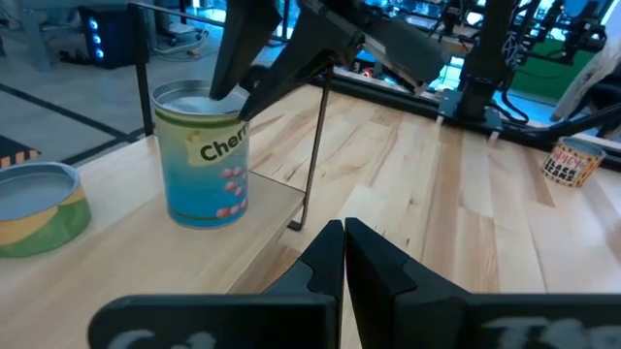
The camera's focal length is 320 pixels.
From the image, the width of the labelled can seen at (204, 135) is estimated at 61 mm.
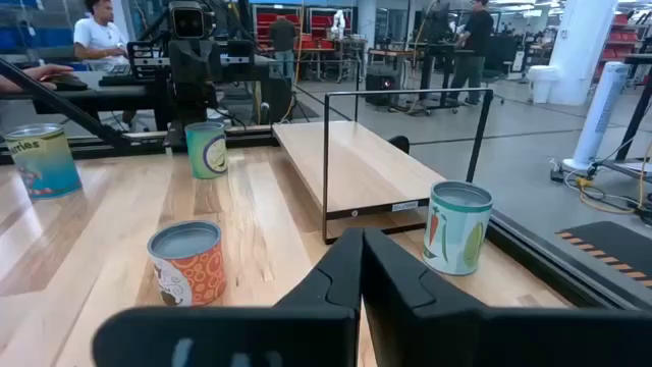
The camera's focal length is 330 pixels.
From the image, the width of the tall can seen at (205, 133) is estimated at 62 mm.
